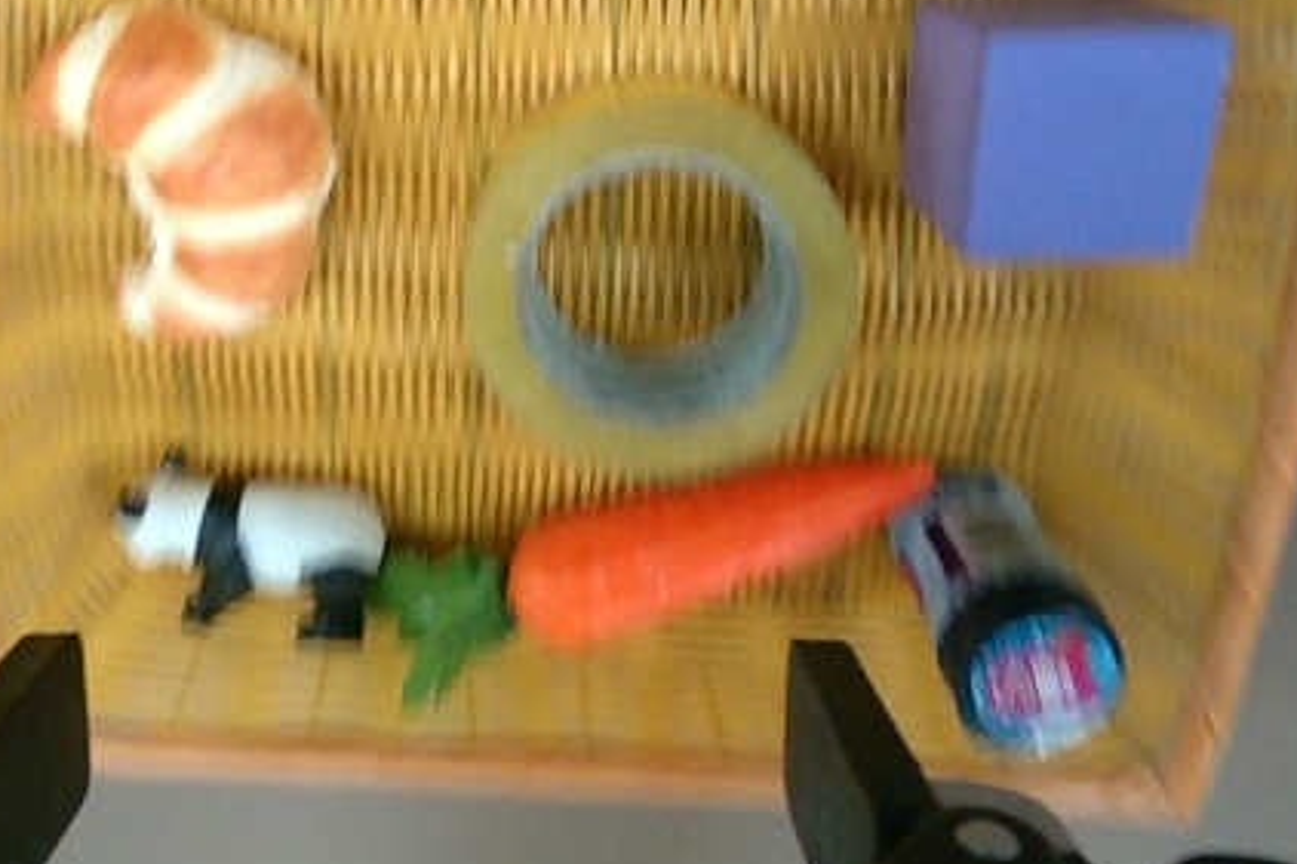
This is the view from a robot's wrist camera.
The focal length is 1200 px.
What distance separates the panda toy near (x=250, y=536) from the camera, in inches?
I'd estimate 15.2 inches.
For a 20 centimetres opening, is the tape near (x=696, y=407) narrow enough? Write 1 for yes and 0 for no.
1
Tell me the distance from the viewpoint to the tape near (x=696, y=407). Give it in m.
It's roughly 0.360 metres from the lens.
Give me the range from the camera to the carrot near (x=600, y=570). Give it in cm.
Approximately 38.4 centimetres.
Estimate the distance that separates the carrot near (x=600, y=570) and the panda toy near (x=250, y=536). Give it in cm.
Estimated: 11.4 centimetres.
